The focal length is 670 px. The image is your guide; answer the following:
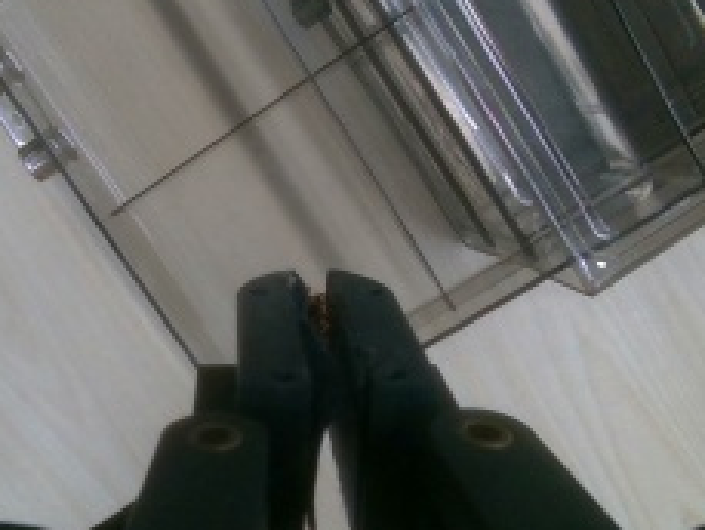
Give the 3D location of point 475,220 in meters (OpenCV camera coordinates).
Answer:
(0.042, -0.016, 0.247)

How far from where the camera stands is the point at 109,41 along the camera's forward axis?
0.796 feet

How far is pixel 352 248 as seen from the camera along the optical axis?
269mm

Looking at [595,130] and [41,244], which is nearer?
[595,130]

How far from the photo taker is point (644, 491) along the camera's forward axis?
12.07 inches

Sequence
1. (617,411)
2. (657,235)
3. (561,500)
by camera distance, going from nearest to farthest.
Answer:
(561,500)
(657,235)
(617,411)

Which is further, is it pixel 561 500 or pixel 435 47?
pixel 435 47

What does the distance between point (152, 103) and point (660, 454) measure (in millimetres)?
256

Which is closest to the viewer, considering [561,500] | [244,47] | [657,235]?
[561,500]

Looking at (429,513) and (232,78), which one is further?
(232,78)

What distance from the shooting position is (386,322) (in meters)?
0.095

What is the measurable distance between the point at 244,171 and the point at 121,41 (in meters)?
0.067

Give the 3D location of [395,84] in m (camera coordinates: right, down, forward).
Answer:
(0.015, -0.068, 0.260)

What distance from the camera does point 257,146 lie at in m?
0.257

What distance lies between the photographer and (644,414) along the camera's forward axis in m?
0.300

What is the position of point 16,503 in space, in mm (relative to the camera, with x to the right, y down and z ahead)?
(-144, 103, 267)

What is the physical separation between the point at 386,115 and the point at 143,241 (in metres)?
0.106

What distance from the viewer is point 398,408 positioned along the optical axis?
0.256ft

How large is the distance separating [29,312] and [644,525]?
0.912 ft

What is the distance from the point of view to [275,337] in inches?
3.55

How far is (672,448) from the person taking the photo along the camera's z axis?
11.99 inches

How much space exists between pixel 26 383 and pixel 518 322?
204mm
